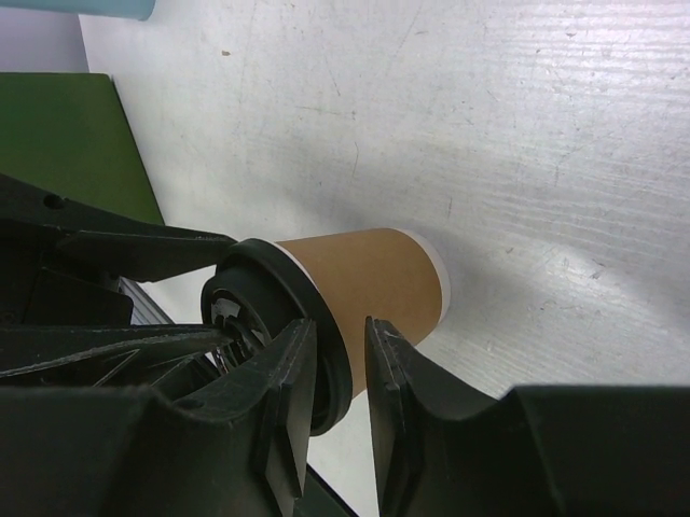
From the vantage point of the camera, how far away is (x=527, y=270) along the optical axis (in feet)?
0.613

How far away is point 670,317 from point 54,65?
2.474 feet

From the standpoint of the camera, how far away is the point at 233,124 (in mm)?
341

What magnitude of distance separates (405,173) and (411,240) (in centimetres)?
3.7

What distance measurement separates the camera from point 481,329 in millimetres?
213

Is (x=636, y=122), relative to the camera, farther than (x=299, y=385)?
Yes

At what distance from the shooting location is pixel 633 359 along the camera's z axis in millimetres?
163

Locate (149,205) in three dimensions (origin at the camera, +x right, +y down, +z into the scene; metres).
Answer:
(-0.236, -0.063, 0.516)

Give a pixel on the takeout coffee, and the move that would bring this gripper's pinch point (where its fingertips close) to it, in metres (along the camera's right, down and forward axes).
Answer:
(367, 280), offset (0.013, -0.009, 0.026)

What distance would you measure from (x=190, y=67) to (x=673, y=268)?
377 millimetres

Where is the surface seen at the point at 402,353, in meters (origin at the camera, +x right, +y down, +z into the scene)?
(0.015, 0.024, 0.104)

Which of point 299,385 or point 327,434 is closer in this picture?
point 299,385

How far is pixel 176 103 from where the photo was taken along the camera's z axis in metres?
0.410

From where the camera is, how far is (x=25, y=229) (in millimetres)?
179

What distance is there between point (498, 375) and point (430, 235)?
78 mm

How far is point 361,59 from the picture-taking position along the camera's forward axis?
0.743ft

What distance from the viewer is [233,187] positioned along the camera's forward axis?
36.7cm

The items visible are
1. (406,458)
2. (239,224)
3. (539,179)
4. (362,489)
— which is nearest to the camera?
(406,458)
